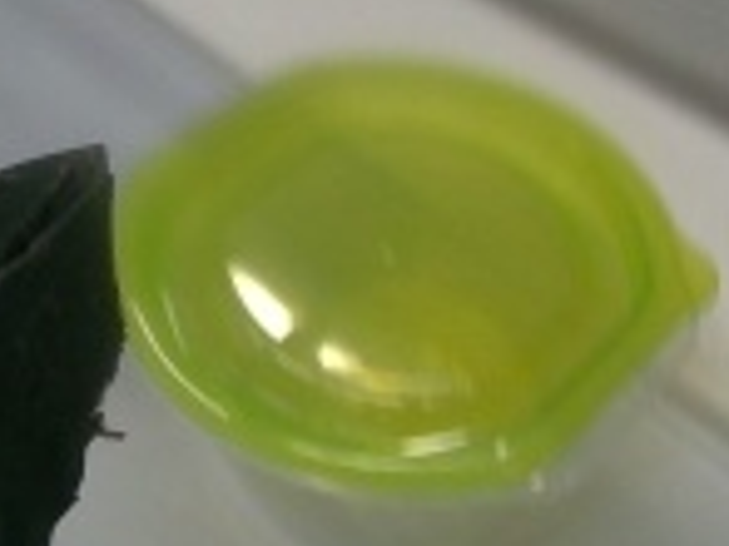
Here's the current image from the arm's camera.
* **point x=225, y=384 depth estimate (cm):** 18.6
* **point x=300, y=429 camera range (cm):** 18.0
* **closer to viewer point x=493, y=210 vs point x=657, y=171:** point x=493, y=210
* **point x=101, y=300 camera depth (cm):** 9.0
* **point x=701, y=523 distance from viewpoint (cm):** 23.5
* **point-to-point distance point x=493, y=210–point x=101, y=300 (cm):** 13.7
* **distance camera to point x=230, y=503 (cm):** 23.8
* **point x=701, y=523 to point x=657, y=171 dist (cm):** 9.5
